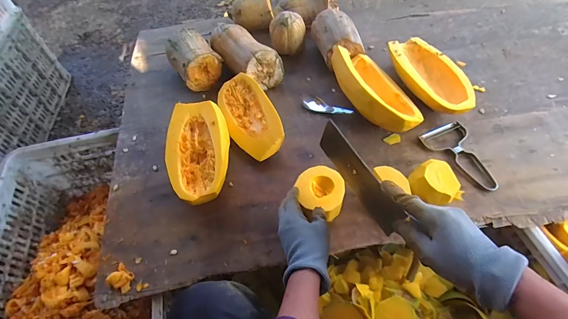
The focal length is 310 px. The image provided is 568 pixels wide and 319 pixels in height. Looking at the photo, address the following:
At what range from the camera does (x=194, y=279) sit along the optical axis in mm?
524

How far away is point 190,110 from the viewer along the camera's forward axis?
0.605m

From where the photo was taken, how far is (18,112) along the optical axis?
103.8 cm

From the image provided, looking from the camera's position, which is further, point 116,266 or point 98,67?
point 98,67

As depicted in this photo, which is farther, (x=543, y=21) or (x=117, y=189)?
(x=543, y=21)

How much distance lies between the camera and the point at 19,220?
72.2 cm

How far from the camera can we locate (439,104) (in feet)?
1.947

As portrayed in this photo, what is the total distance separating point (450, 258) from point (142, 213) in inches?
20.22

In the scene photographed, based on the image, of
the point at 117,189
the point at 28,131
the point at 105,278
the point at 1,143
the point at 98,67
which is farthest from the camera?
the point at 98,67

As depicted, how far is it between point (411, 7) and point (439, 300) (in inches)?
29.42

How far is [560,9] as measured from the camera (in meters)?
0.818

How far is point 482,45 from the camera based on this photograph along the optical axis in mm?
758

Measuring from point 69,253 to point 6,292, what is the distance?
17.6 centimetres

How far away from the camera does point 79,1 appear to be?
5.570ft

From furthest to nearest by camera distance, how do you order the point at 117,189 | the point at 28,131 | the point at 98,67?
the point at 98,67 → the point at 28,131 → the point at 117,189

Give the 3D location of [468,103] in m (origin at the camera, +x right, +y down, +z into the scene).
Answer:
(0.351, -0.107, 0.594)

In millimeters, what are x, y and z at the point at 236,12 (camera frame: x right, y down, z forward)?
(-124, -383, 811)

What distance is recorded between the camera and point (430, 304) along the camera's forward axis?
0.536 meters

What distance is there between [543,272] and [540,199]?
0.119m

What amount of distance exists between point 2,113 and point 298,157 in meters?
0.983

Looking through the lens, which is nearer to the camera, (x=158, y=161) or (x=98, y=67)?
(x=158, y=161)

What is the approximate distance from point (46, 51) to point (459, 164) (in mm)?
1423

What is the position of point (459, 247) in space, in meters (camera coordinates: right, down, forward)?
(0.180, 0.090, 0.320)
